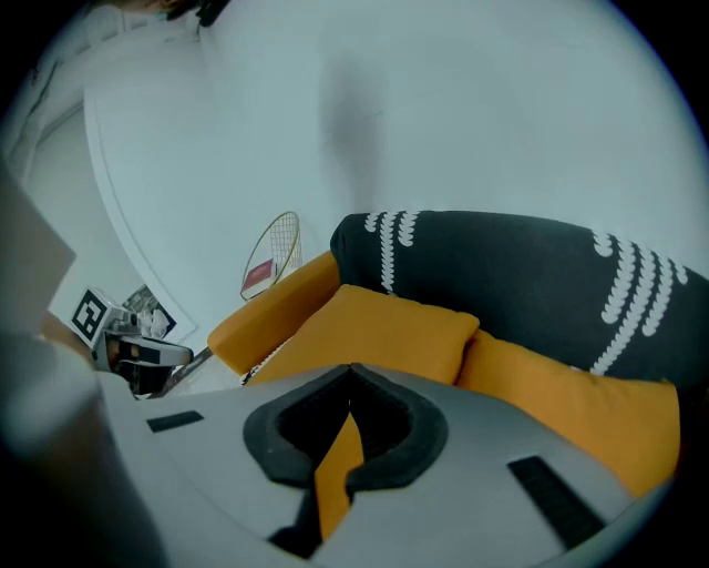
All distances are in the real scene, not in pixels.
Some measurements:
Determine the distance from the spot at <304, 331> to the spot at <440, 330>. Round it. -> 30 centimeters
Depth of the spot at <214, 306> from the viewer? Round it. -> 107 centimeters
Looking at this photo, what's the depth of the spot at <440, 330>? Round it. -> 27 centimeters
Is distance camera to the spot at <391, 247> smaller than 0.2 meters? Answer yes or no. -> no
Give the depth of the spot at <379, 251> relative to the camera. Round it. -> 52 centimeters
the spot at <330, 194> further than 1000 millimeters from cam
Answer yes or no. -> no
